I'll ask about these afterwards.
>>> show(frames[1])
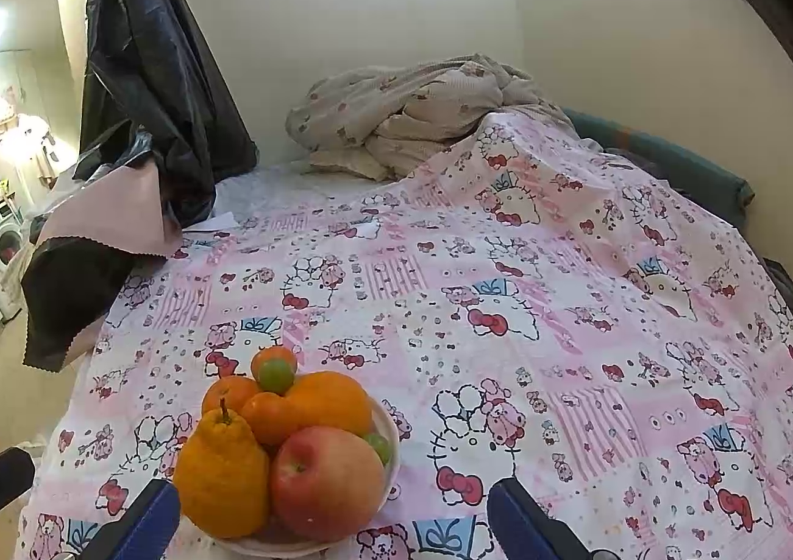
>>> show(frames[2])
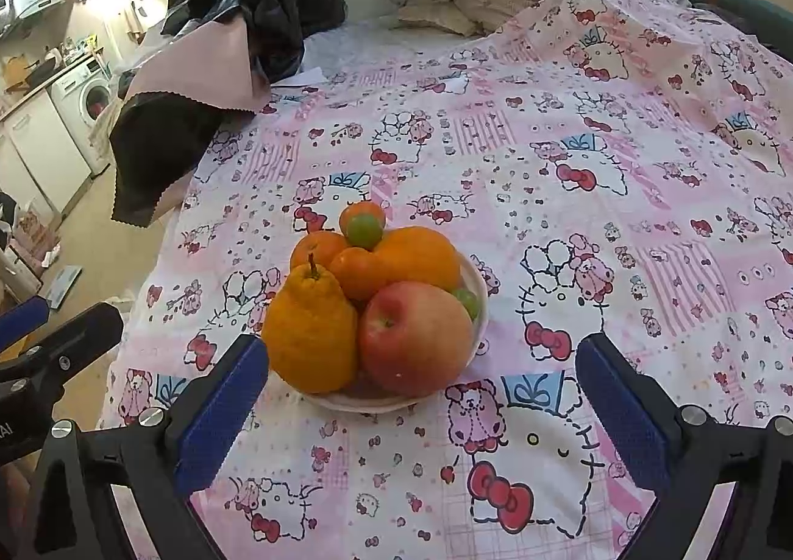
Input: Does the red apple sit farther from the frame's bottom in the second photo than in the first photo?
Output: Yes.
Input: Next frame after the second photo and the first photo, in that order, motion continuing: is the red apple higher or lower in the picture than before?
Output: Lower.
